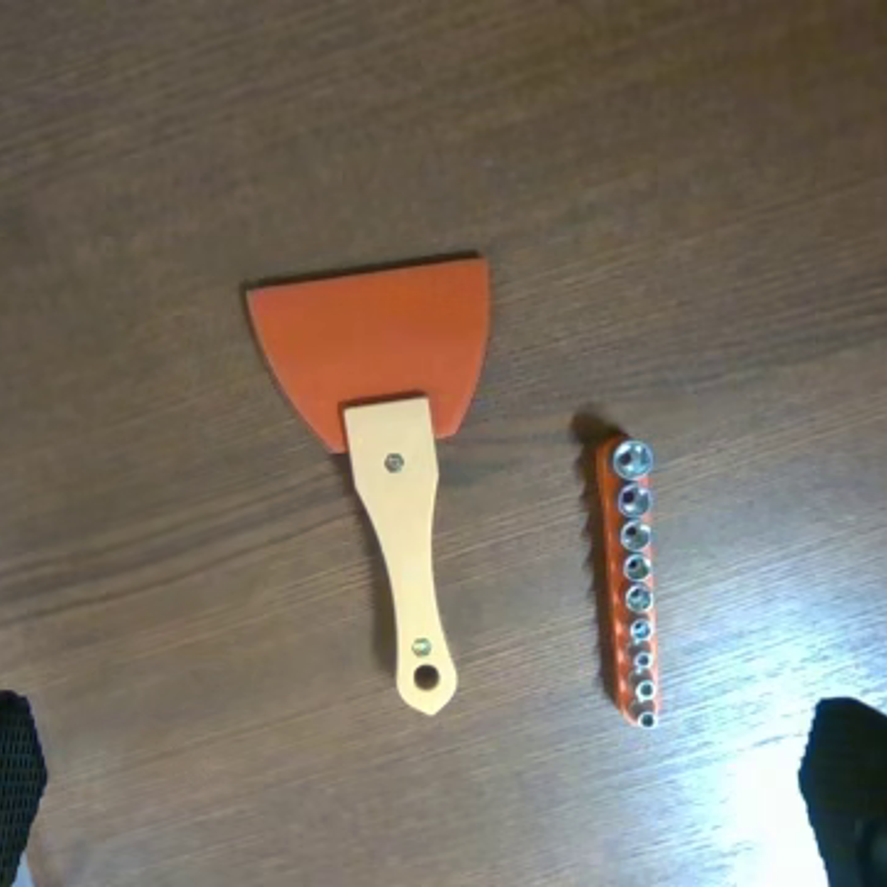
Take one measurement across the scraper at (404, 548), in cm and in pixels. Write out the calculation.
True size ~ 18.1 cm
Edges: (366, 273), (427, 712)
Apparent size = sqrt((427 - 366)**2 + (712 - 273)**2) = 443 px
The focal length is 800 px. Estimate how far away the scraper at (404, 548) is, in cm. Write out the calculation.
Depth = focal length * true size / apparent size = 800 * 18.1 / 443 = 32.7 cm
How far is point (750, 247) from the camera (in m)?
0.334
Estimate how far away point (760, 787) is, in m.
0.349
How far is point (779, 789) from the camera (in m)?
0.349
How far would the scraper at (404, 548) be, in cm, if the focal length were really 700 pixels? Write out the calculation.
Depth = focal length * true size / apparent size = 700 * 18.1 / 443 = 28.6 cm
